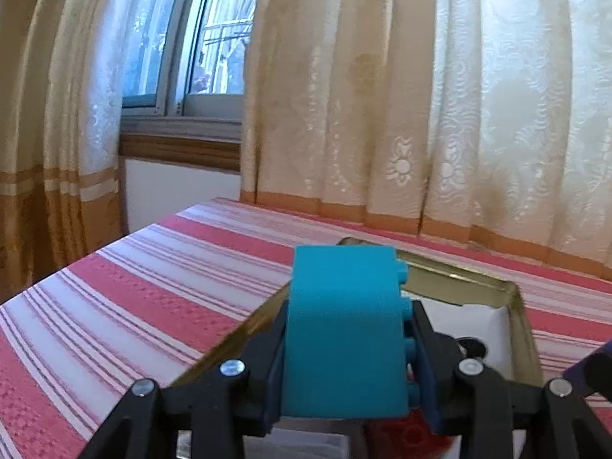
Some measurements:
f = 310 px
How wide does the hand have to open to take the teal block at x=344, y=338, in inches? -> 1.5 inches.
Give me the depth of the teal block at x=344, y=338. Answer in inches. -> 3.7 inches.
